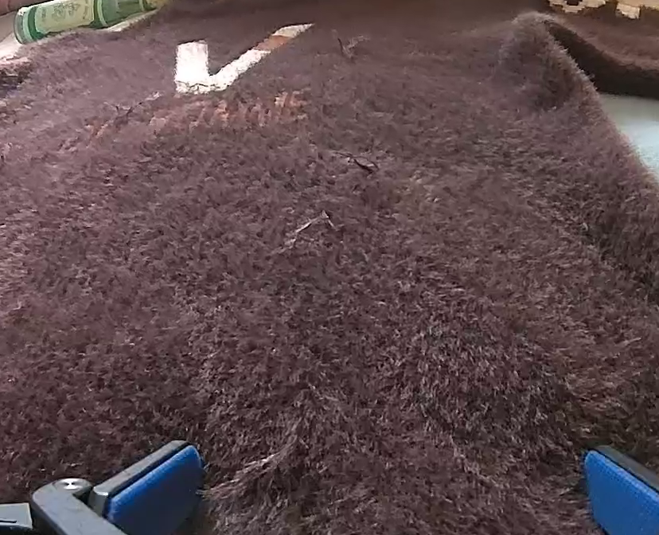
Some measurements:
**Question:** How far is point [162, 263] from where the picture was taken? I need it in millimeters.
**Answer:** It's 212 mm away.

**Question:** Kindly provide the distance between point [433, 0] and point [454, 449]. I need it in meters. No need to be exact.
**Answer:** About 0.39 m.

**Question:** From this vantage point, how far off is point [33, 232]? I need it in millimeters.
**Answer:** 245 mm or so.

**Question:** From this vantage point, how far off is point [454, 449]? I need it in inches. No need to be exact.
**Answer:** Roughly 6 in from the viewpoint.

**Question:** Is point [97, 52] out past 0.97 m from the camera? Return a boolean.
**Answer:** false

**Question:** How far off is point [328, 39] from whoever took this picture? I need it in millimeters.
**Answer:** I'd say 375 mm.

